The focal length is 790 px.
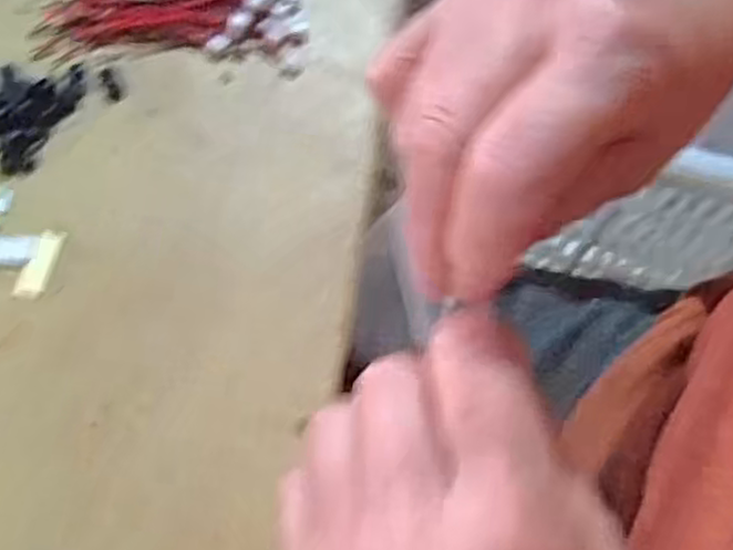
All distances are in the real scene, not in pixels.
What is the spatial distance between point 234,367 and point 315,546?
12.0cm

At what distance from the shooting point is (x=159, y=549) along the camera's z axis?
28.7 cm

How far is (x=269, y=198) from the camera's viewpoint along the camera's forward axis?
1.146 feet

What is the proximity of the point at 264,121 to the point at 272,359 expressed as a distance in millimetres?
118

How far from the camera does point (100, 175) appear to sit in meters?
0.350

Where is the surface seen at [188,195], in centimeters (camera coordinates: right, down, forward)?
(-8.1, -3.7, 34.9)

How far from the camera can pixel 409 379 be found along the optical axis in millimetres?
205

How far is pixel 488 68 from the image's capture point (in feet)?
0.616

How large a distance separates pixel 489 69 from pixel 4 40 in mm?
292

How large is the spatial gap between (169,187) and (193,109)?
45 mm

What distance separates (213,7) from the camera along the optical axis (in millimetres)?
382

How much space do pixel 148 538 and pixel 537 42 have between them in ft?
0.702

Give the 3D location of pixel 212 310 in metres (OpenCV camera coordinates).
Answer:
(-0.064, 0.013, 0.324)

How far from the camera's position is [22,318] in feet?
1.046

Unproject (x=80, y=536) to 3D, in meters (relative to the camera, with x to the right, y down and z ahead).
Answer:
(-0.101, 0.089, 0.286)

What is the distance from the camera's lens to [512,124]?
0.179 metres

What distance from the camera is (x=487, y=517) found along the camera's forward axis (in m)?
0.183
